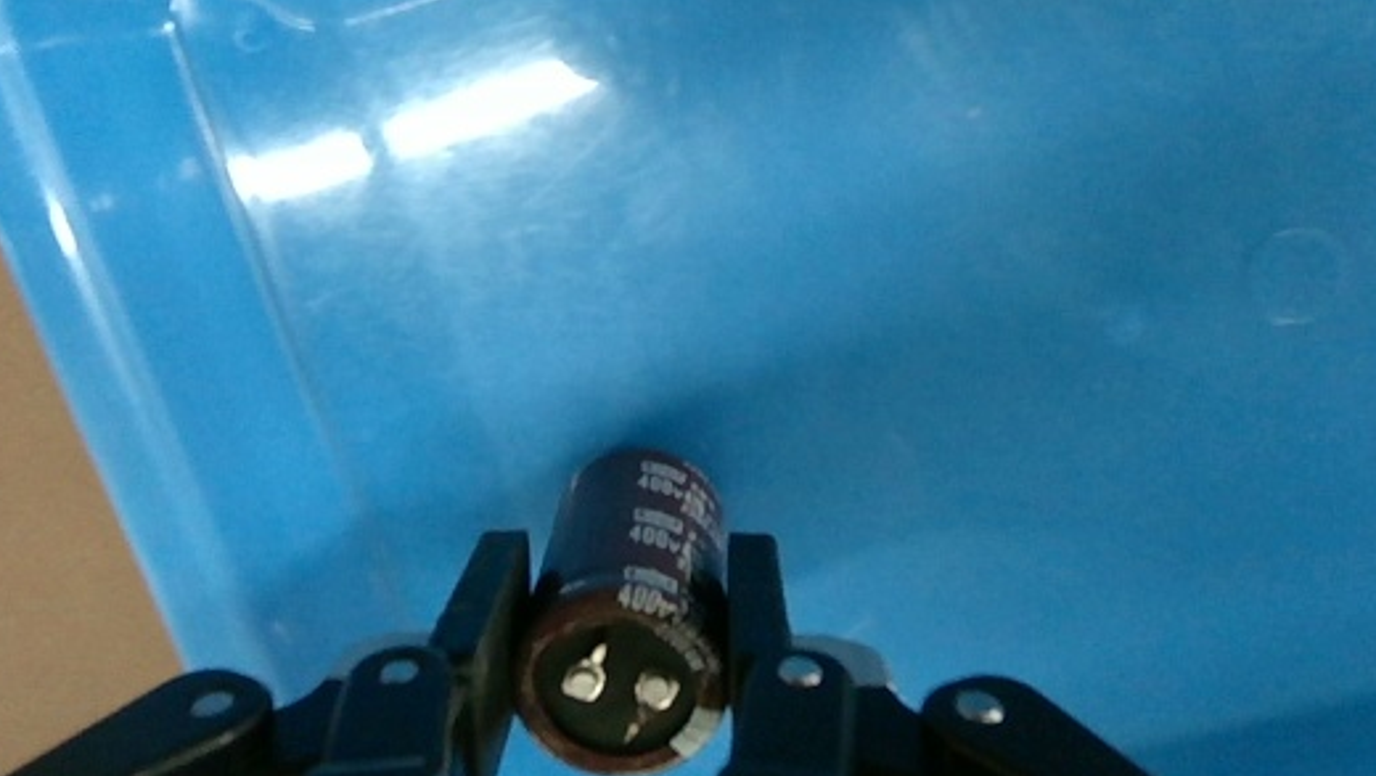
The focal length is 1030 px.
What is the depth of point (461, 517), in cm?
19.1
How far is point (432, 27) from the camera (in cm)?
17.4
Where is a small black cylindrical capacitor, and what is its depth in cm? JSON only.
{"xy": [617, 666], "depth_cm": 13.6}
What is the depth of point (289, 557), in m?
0.179
